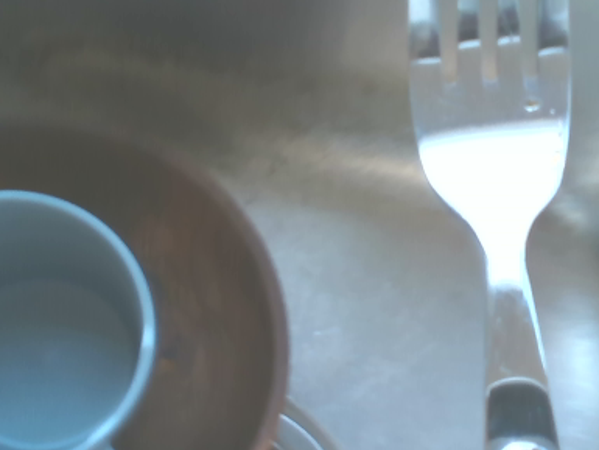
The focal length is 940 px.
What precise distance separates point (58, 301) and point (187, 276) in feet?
0.152

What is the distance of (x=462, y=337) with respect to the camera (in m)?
0.381

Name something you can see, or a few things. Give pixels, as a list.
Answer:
- fork (493, 181)

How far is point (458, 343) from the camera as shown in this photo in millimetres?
380

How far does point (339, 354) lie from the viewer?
1.237ft

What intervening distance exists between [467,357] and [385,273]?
48 millimetres

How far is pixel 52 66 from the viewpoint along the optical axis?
1.340ft

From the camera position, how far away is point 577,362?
1.274 feet

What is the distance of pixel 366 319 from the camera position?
381 millimetres

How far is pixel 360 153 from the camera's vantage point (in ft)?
1.320

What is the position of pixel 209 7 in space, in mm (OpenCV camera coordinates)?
(-36, -87, 384)

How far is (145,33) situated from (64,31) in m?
0.033

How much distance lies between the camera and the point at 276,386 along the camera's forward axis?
31.2 centimetres

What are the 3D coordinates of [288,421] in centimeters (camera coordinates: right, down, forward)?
(-0.4, 7.7, 36.8)

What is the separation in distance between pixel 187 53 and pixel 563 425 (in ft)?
0.726
